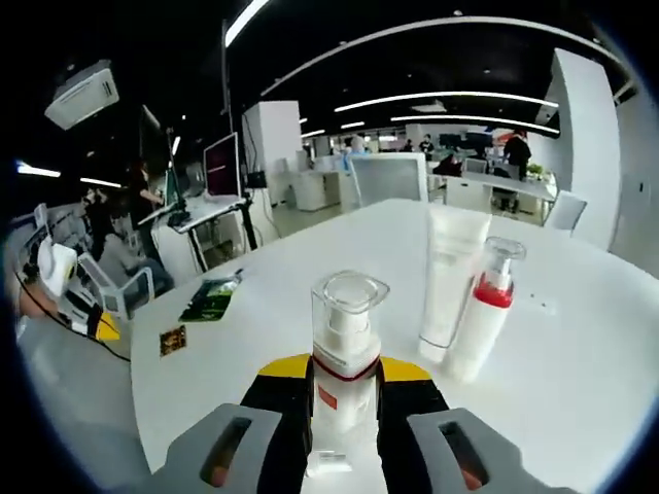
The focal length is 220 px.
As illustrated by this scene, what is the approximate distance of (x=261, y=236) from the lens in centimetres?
205.5

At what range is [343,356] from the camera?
90 millimetres

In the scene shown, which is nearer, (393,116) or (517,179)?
(517,179)

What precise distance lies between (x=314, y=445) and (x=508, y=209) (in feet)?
13.783

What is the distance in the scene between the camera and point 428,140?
4785mm

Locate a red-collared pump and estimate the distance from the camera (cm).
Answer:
(482, 321), 15.7 cm

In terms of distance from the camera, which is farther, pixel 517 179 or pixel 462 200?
pixel 517 179

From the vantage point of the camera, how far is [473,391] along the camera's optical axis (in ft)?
0.594

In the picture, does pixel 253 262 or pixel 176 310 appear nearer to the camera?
pixel 176 310

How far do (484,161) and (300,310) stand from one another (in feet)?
12.955

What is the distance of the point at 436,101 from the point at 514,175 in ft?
11.195

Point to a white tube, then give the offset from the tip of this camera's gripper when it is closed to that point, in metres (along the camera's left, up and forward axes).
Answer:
[451, 275], offset (-0.085, 0.040, 0.051)

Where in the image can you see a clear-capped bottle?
(343,354)

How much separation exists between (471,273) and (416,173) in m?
0.984

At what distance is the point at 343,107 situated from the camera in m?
4.735

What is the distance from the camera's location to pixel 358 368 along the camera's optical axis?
0.092m

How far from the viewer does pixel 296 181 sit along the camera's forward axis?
3.718 metres

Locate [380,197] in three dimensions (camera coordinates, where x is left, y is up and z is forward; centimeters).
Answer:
(-21.0, 35.0, 119.8)

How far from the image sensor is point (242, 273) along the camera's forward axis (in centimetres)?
48.2

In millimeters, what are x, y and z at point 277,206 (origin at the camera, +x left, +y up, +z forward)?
(1450, 1148, 4546)
